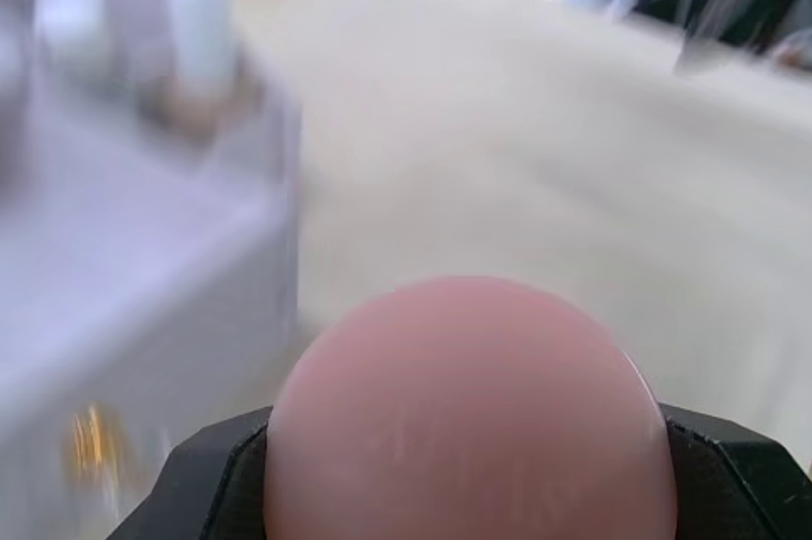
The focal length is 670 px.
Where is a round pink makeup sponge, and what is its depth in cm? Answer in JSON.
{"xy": [471, 495], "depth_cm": 7.6}
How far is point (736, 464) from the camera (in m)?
0.07
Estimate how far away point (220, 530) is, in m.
0.07
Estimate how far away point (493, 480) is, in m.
0.08
